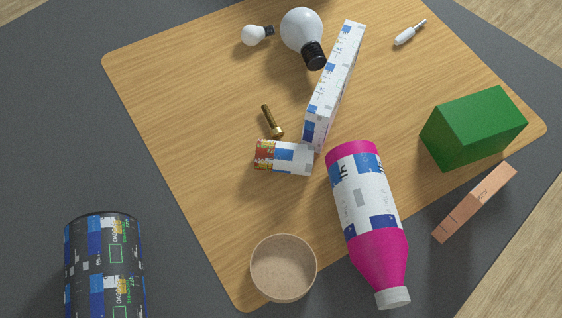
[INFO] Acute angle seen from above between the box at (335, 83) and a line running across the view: 69 degrees
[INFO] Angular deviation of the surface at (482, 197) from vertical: 89 degrees
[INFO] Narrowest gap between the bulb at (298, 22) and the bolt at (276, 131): 6.6cm
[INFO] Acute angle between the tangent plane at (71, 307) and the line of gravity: 51 degrees
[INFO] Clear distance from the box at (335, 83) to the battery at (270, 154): 0.5cm
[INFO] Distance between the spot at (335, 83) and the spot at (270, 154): 10.0cm
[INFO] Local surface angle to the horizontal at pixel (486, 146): 90 degrees
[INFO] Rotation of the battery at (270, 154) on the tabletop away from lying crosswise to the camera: 7 degrees
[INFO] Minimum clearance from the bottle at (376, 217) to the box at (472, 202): 4.0cm
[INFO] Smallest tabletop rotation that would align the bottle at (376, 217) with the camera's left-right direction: 79 degrees
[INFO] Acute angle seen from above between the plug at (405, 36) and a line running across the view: 43 degrees
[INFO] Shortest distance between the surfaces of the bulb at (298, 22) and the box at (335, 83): 0.6cm
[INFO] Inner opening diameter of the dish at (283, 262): 6.3cm
